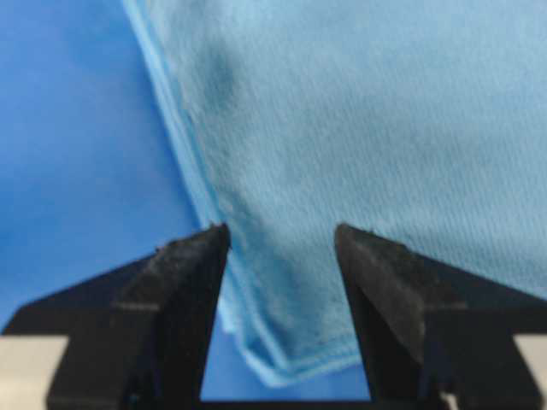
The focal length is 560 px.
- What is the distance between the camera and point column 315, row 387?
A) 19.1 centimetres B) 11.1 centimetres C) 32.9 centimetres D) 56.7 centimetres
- A) 19.1 centimetres
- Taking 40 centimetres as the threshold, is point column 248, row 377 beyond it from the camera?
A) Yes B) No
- B) No
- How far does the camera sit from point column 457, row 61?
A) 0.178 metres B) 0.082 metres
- A) 0.178 metres
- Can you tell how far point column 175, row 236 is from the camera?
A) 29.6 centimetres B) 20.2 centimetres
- B) 20.2 centimetres
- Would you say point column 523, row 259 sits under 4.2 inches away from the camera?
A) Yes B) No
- B) No
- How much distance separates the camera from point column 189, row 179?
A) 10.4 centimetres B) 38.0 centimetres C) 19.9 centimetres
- C) 19.9 centimetres
